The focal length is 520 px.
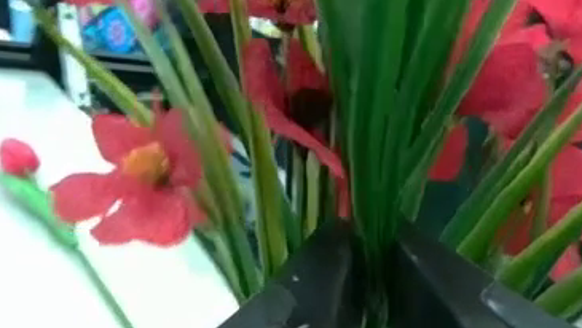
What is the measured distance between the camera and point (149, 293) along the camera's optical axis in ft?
1.381

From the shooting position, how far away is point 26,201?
1.526ft

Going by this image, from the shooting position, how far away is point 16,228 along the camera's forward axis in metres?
0.440

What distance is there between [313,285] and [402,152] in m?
0.036

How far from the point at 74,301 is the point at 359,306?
35.6 cm

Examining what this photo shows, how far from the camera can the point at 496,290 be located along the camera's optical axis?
70 mm

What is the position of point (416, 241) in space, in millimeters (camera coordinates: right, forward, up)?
(22, 90, -14)

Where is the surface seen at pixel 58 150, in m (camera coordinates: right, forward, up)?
(-0.254, 0.578, 0.015)

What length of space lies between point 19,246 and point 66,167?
0.145 metres

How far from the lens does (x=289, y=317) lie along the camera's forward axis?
0.065m

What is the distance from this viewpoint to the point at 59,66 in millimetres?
758

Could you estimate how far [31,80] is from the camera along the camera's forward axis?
72.3cm

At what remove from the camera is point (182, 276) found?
456mm

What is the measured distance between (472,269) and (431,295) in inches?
0.39

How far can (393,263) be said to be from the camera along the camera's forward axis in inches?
3.52

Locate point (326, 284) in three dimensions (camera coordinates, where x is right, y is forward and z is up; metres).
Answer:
(0.005, 0.074, -0.017)

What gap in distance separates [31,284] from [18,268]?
0.021 metres
